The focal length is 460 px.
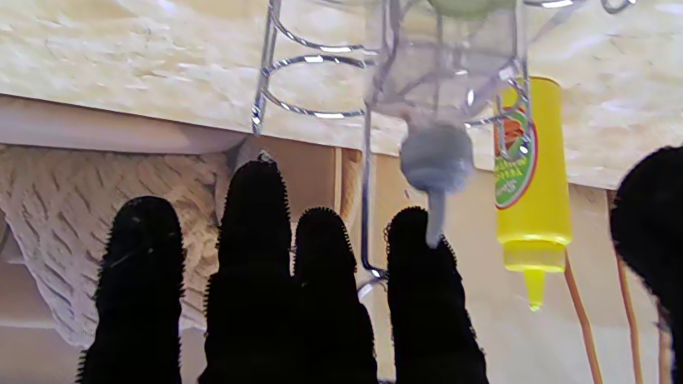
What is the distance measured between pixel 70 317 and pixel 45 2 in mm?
226

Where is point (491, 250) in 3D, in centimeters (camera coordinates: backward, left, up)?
(-49.0, -16.3, -6.3)

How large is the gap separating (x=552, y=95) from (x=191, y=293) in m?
0.328

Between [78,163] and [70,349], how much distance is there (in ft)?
0.505

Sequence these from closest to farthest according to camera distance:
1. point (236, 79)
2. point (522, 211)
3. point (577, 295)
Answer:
point (522, 211), point (236, 79), point (577, 295)

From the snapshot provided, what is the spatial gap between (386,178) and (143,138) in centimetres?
23.8

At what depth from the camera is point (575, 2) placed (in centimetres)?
23.9

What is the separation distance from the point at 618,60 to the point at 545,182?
9.3 cm

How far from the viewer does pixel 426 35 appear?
0.123m

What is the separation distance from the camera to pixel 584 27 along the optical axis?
0.259 meters

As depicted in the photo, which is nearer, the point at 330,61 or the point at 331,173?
the point at 330,61

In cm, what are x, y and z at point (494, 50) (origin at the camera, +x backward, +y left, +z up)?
(-12.2, -4.2, 3.9)

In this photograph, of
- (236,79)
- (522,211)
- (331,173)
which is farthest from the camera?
(331,173)

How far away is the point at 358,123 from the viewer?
43.1 centimetres

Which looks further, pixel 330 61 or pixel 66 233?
pixel 66 233

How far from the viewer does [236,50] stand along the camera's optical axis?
32.1 cm

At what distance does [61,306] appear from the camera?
0.358 metres

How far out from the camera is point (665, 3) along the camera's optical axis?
0.762 ft

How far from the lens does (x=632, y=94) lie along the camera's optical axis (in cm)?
33.0

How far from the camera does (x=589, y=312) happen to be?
0.513 metres

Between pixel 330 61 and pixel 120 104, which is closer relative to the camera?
pixel 330 61

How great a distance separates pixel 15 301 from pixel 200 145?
193 millimetres

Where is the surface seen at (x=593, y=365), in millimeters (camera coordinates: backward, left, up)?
(-494, -280, -192)
